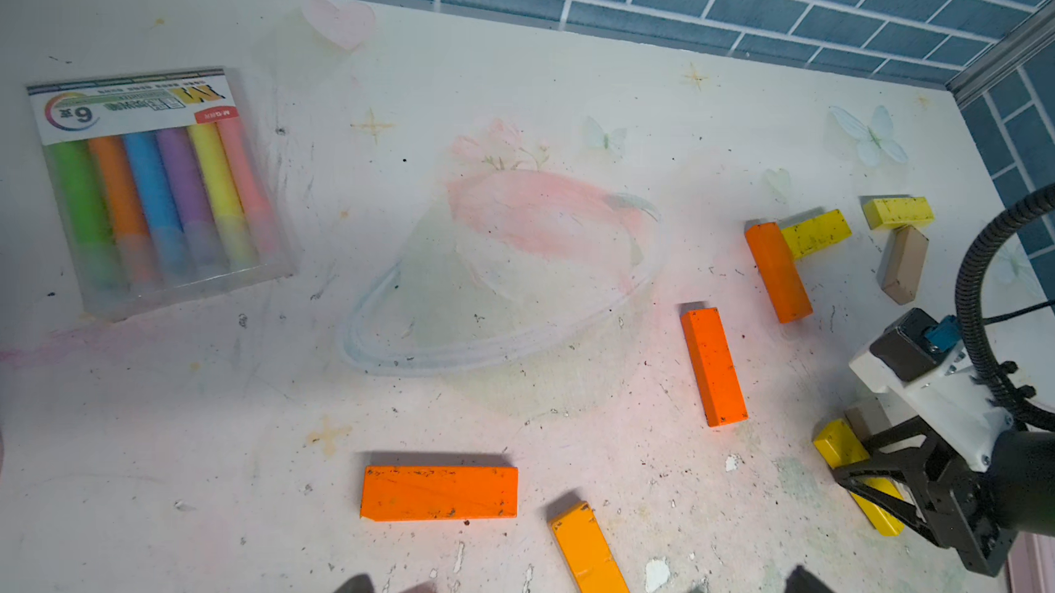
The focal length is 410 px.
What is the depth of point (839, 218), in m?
0.43
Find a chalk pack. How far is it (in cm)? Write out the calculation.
Position in the image: (153, 186)
Edge pixels: (133, 77), (191, 298)
Span in pixels = √((191 − 133)² + (298 − 77)²) = 228 px
True span ≈ 13.8 cm
Distance = focal length × true span / span in pixels = 410 × 13.8 / 228 = 24.8 cm
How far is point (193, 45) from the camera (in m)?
0.29
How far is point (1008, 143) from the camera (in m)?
0.58
